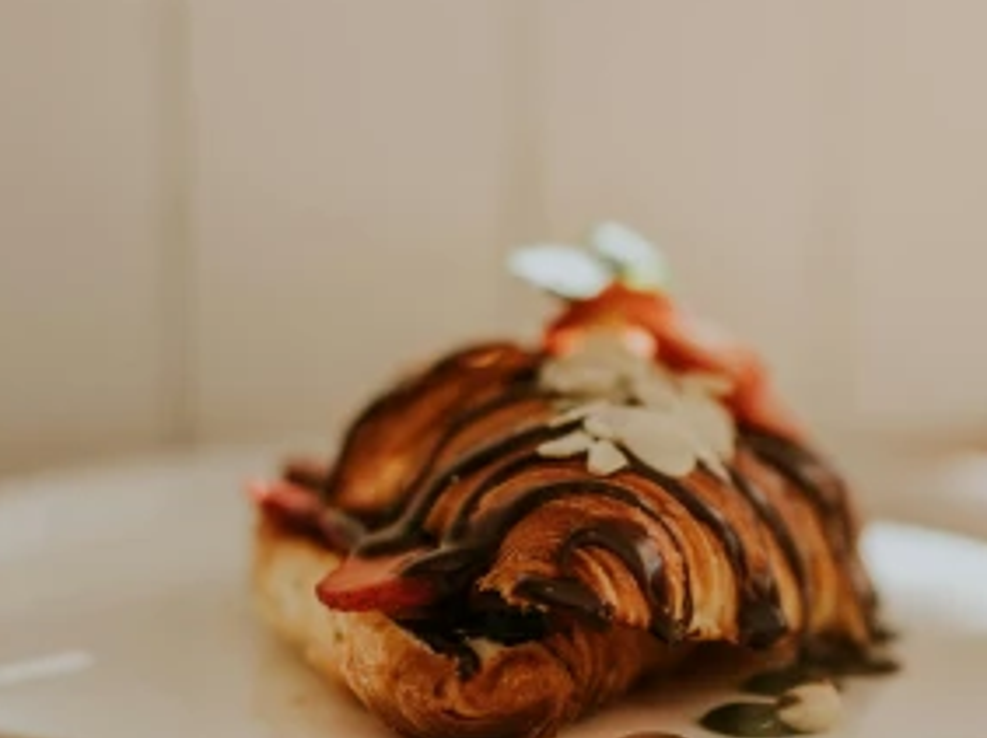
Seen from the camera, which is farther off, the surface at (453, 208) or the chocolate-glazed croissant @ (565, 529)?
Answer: The surface at (453, 208) is the farther one.
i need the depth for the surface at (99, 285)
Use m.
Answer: Maybe 0.958 m.
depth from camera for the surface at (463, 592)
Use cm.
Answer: 71.5 cm or so.
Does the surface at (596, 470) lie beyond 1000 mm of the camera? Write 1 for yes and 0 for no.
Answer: 0
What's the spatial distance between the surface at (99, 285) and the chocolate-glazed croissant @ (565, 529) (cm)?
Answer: Close to 27.2 cm.
